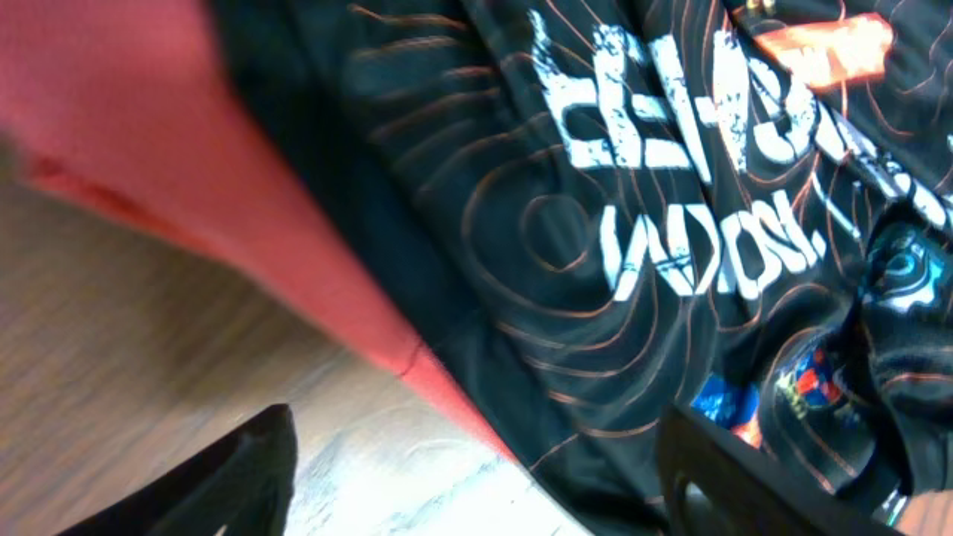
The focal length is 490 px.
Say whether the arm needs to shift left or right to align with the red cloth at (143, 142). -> left
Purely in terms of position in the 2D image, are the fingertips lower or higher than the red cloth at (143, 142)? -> lower
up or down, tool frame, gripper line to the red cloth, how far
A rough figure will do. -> up 5 cm
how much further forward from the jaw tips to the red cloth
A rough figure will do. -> 5 cm
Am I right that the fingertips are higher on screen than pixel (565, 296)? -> no
